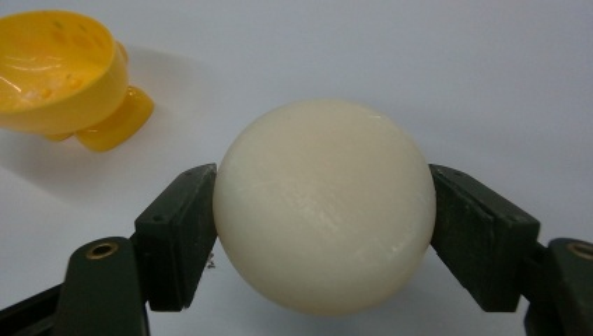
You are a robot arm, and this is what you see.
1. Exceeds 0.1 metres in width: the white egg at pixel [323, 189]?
No
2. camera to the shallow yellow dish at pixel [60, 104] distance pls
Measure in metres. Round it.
0.14 metres
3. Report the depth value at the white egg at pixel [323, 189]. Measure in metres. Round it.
0.08 metres
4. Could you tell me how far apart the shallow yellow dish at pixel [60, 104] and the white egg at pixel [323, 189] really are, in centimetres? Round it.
14 centimetres
